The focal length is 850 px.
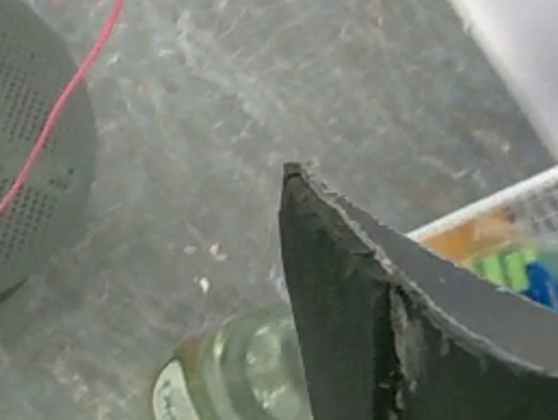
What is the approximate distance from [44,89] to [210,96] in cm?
16.1

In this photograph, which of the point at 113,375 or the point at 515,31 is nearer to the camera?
the point at 113,375

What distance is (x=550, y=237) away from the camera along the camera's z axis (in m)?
0.62

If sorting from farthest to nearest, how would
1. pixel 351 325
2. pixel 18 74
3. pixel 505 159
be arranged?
pixel 505 159 → pixel 18 74 → pixel 351 325

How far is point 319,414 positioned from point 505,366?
6.5 centimetres

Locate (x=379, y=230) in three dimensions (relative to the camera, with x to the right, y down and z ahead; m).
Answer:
(0.013, 0.002, 0.119)

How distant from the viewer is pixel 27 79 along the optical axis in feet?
1.47

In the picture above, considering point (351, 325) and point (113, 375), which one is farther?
point (113, 375)

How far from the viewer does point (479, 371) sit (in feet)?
0.25

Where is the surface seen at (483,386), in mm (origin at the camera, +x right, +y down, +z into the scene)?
(16, 14, 75)

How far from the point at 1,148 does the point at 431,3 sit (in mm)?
441

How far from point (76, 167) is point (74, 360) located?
0.11 metres

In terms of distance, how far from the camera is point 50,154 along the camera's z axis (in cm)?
44.2

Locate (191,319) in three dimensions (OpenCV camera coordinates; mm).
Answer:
(-54, 66, 528)

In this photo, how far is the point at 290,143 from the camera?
24.07 inches

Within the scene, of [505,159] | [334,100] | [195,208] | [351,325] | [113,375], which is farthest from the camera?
[505,159]

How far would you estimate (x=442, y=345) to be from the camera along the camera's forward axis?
0.275 feet

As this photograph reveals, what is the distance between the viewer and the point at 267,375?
0.40 meters

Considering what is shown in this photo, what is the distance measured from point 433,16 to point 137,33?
0.925ft

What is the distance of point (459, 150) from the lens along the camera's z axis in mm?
694

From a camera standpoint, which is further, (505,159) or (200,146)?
(505,159)

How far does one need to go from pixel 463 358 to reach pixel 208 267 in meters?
0.47

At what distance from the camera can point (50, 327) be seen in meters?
0.48
